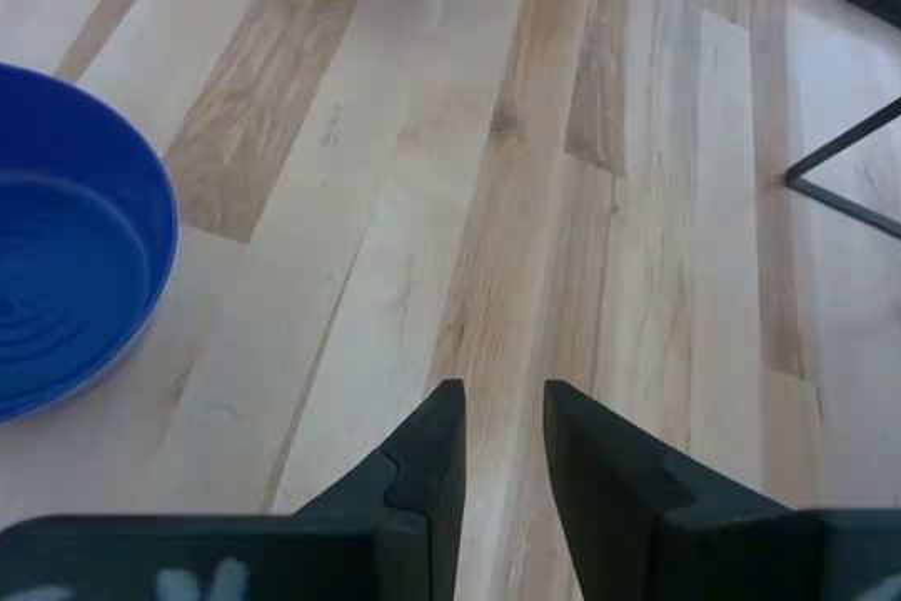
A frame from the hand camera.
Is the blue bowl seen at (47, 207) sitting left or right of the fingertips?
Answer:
left
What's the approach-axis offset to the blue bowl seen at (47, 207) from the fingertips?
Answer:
It's 10.3cm.
